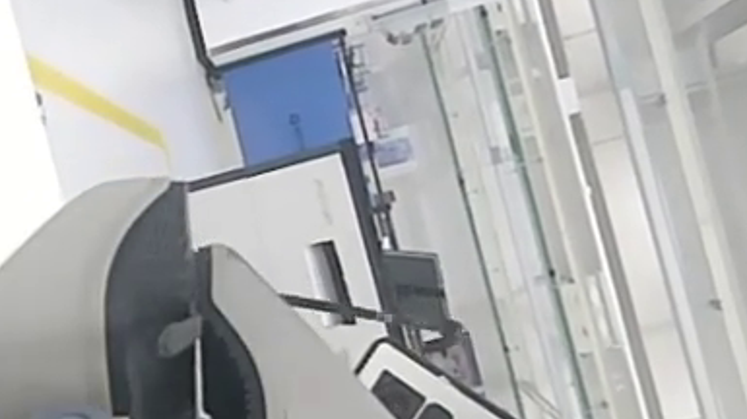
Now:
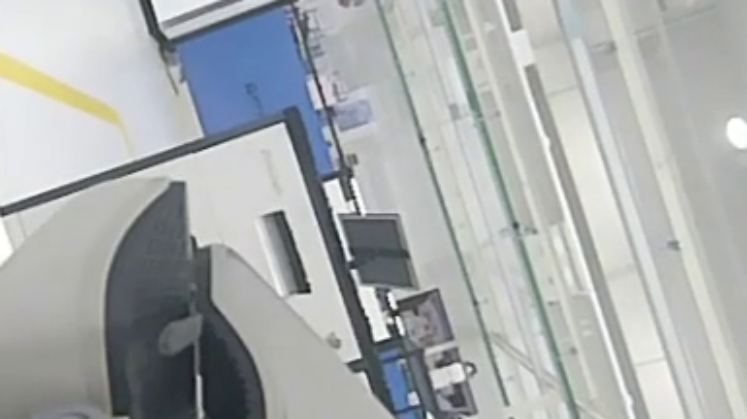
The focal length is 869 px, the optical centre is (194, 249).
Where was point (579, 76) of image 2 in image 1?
[625, 127]
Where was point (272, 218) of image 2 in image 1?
[321, 247]
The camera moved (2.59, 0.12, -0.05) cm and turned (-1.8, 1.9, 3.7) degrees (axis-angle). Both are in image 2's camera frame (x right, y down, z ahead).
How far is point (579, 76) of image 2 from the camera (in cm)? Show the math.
Same point in image 1: (625, 127)
Lens distortion: small
Corrected for the turn = (625, 127) rotated by (1.8, -1.9, -3.7) degrees = (582, 75)
Parallax in x = 582 - 579 = 3 px, too small to triangulate
Depth by eye ≈ 444.7 cm
